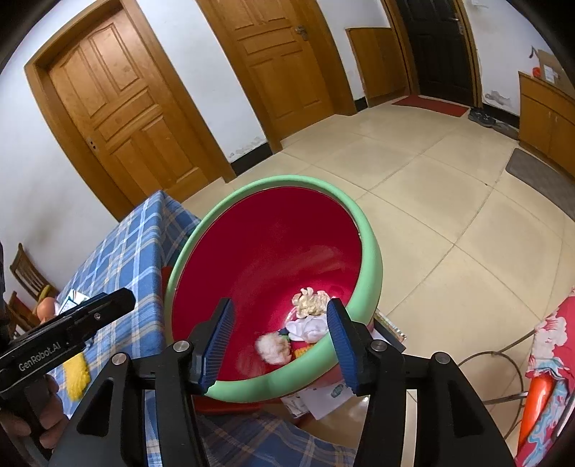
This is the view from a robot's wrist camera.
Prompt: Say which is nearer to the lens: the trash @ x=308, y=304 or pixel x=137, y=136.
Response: That's the trash @ x=308, y=304.

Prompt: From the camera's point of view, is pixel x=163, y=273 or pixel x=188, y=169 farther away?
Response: Pixel x=188, y=169 sits farther back.

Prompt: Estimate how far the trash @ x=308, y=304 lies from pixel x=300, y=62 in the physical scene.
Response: Roughly 6.7 feet.

